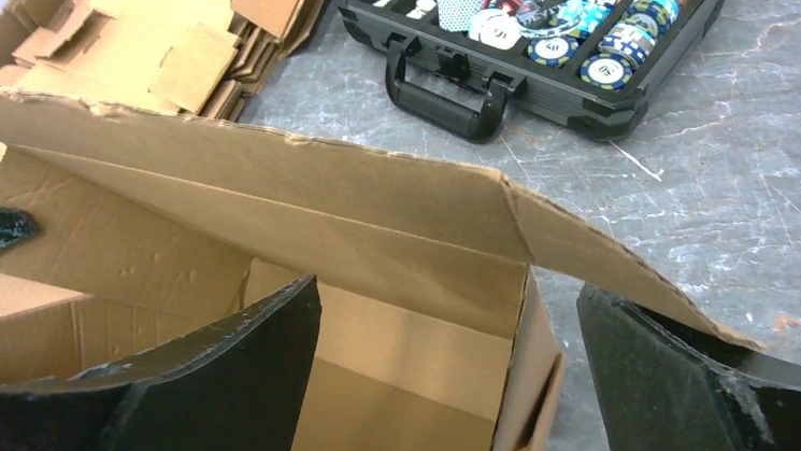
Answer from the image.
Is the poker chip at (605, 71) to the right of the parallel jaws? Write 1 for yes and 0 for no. 1
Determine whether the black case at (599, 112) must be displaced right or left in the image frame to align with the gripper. left
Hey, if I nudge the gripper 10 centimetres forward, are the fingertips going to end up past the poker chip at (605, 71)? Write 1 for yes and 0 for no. 0
